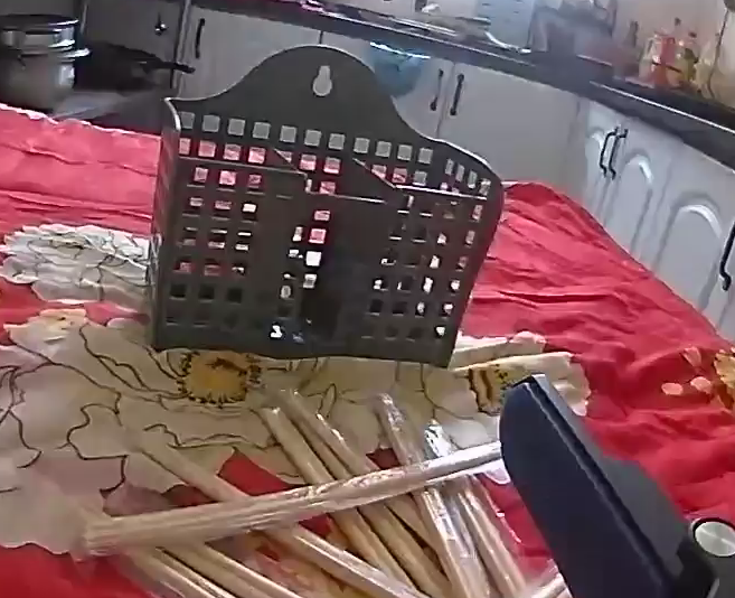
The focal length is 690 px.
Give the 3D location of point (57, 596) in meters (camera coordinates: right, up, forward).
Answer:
(-0.088, -0.094, 0.183)

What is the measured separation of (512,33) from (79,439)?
2.438 metres

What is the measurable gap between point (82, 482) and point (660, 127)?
1360 millimetres

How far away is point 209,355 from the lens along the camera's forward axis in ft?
1.061

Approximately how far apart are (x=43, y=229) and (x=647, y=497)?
41.9 cm

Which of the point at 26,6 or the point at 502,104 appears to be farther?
the point at 502,104

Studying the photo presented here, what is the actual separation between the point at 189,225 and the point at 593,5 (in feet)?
7.895

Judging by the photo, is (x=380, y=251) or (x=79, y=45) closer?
(x=380, y=251)

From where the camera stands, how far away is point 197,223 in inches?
12.12

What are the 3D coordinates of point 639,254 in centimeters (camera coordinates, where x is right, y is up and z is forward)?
(56.1, 7.3, 133.6)

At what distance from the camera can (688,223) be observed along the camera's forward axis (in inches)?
44.40

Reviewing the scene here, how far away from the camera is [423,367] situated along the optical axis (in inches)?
14.77

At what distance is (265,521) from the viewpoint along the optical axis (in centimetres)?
23.4

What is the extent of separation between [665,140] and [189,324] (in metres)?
1.242

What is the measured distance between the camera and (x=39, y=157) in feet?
1.819

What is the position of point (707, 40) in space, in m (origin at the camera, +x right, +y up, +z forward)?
(1.183, 0.788, 1.997)

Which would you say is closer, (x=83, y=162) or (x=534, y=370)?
(x=534, y=370)

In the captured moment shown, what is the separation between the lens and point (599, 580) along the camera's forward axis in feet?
0.274

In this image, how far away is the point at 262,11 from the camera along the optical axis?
76.22 inches

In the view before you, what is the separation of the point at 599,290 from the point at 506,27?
2.073 metres

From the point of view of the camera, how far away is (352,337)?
0.366m

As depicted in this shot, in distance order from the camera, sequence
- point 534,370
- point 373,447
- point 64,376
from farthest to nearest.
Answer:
point 534,370
point 373,447
point 64,376

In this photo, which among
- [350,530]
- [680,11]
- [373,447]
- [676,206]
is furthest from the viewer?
[680,11]
